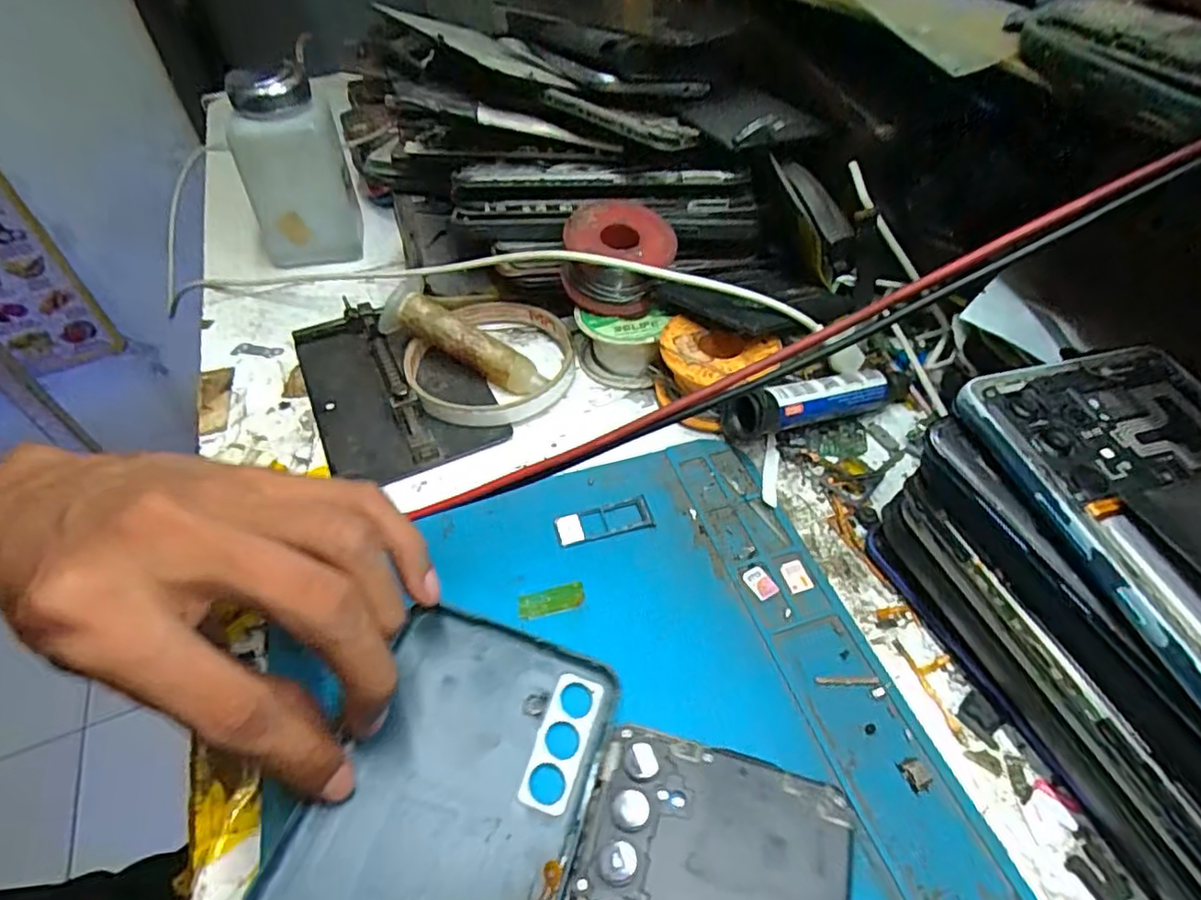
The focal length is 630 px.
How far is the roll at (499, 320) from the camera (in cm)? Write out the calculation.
Endpoints: (403, 364), (575, 364)
True size ≈ 8.6 cm
Size in pixels = 575 - 403 = 172 px
Distance from the camera = focal length · true size / size in pixels = 630 · 8.6 / 172 = 31.5 cm
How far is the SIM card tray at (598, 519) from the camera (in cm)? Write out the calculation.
Endpoints: (556, 534), (649, 510)
True size ≈ 3.9 cm
Size in pixels = √((649 - 556)² + (534 - 510)²) = 96 px
Distance from the camera = focal length · true size / size in pixels = 630 · 3.9 / 96 = 25.6 cm
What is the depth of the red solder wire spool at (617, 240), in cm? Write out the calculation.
Endpoints: (618, 200), (618, 317)
True size ≈ 5.7 cm
Size in pixels = 317 - 200 = 117 px
Distance from the camera = focal length · true size / size in pixels = 630 · 5.7 / 117 = 30.7 cm
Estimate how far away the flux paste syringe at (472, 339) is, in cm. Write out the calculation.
Endpoints: (387, 300), (530, 395)
True size ≈ 8.5 cm
Size in pixels = √((530 - 387)² + (395 - 300)²) = 172 px
Distance from the camera = focal length · true size / size in pixels = 630 · 8.5 / 172 = 31.1 cm
